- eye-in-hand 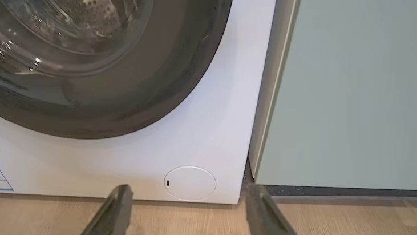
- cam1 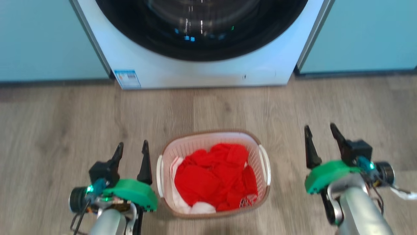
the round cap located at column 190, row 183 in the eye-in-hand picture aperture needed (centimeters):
11.0
